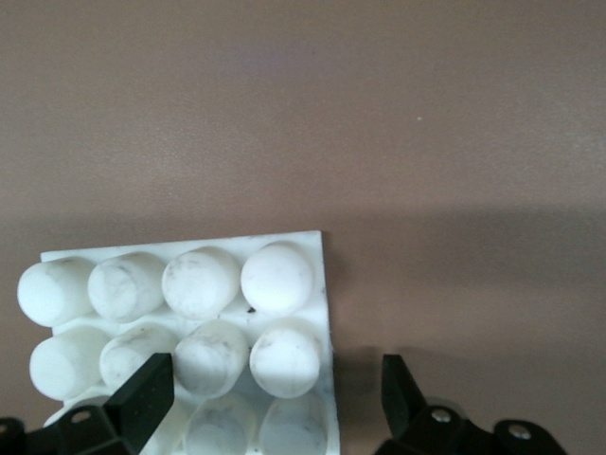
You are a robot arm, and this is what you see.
So how far away from us is the point at [531, 404] in this picture? 14.7 cm
What's the z-distance of the point at [574, 51] from the camera? 13.4 cm
Estimate depth: the point at [495, 81]. 13.8 cm
I want to know how far the point at [531, 173] is from the camera. 13.9 cm
Please report the distance between the lens and the point at [37, 317]. 14.6 cm
